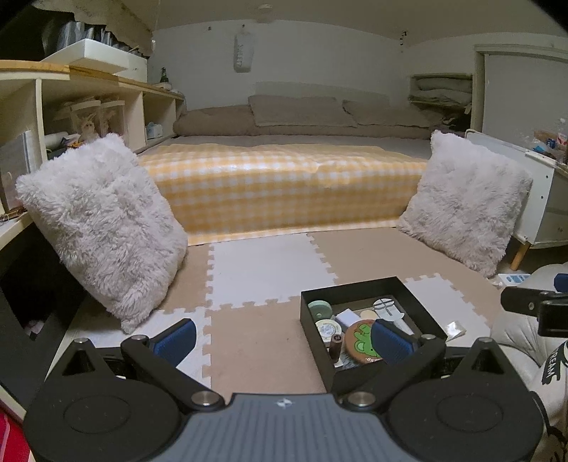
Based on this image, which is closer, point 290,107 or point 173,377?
point 173,377

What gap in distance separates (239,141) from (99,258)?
1.247m

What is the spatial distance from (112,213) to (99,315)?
9.16 inches

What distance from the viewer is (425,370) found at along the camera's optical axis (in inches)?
2.86

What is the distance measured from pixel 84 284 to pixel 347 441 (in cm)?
48.5

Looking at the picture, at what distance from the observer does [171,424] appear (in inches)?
1.89

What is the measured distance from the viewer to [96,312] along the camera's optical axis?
1.543 ft

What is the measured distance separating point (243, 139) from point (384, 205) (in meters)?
1.043

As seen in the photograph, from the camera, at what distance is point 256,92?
1.737 meters

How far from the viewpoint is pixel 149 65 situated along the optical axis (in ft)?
4.695

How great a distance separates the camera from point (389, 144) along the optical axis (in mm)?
1544

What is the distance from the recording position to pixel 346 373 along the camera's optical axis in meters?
0.312

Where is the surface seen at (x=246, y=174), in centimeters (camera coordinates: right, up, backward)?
(-9.6, 21.7, -65.2)

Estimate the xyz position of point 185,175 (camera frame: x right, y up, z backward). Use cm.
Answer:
(-25.3, 21.4, -62.5)

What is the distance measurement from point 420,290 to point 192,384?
58.8cm

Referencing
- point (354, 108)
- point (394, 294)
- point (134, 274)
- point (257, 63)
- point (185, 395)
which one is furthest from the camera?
point (354, 108)

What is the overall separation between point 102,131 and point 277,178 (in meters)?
0.654

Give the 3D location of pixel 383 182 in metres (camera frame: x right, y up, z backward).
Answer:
(0.299, 0.229, -0.731)

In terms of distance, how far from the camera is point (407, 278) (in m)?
0.589

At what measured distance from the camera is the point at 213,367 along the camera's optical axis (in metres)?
0.388

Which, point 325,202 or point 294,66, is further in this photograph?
point 294,66

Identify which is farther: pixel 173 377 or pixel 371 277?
pixel 371 277

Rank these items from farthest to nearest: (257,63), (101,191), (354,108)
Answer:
(354,108) → (257,63) → (101,191)
